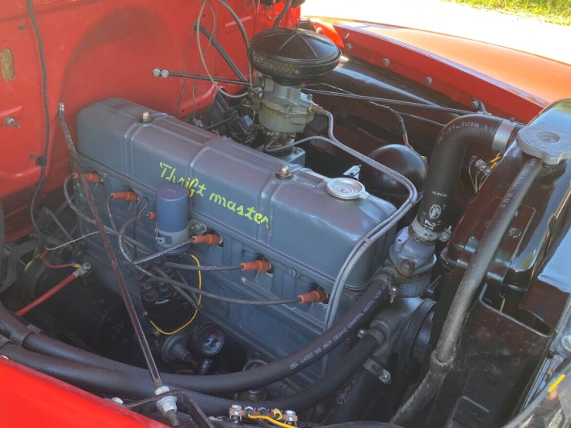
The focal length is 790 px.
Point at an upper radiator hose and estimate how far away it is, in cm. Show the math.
Position in the image: (453, 167)
Edge pixels: (414, 236), (487, 116)
Span in the image = √((487 - 414)² + (236 - 116)²) = 140 px
Real span ≈ 21.9 cm
Depth = focal length · real span / span in the image = 790 · 21.9 / 140 = 123.6 cm
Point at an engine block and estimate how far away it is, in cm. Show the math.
Position in the image: (235, 215)
Edge pixels: (78, 117), (358, 288)
Span in the image = √((358 - 78)² + (288 - 117)²) = 328 px
Real span ≈ 54.2 cm
Depth = focal length · real span / span in the image = 790 · 54.2 / 328 = 130.5 cm
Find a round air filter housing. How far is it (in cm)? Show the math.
Position in the image: (293, 55)
Edge pixels: (247, 51), (338, 59)
Span in the image = √((338 - 247)² + (59 - 51)²) = 91 px
Real span ≈ 17.0 cm
Depth = focal length · real span / span in the image = 790 · 17.0 / 91 = 147.6 cm
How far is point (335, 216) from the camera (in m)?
1.194
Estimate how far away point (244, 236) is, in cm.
129.3
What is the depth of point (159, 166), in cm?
138.3
